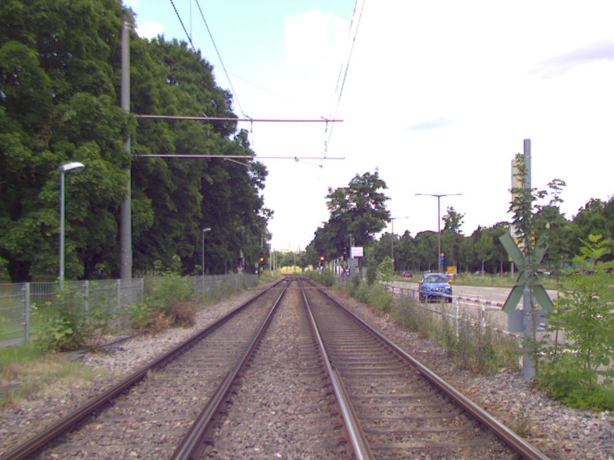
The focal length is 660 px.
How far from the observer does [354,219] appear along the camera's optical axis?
76009mm

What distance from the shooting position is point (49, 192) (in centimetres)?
2125

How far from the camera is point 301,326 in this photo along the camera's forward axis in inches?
778

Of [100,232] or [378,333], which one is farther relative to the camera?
[100,232]

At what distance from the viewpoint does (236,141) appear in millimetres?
55045

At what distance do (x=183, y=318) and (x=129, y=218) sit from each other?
762 cm

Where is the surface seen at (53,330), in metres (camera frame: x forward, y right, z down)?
(12.05, -4.63, 1.78)

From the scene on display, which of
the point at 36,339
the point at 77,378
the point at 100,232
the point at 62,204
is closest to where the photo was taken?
the point at 77,378

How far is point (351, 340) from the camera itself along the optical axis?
52.2ft

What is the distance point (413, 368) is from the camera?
10.7 metres

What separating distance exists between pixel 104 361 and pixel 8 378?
294cm

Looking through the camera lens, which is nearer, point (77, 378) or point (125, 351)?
point (77, 378)

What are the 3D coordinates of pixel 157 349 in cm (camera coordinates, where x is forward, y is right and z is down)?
(1424, -324, 249)

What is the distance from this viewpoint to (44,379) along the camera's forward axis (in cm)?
905

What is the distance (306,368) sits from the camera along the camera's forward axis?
37.1ft

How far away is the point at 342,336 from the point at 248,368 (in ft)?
18.9

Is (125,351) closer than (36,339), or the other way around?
(36,339)

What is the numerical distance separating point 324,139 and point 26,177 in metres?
11.1

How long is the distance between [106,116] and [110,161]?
5.04 ft

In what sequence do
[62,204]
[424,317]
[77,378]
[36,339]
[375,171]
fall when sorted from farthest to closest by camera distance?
[375,171] > [62,204] > [424,317] > [36,339] > [77,378]

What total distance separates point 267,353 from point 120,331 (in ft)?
17.2

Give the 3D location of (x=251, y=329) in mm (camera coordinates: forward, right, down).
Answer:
(18762, -1594, 2770)

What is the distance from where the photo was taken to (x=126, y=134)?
26.0 metres
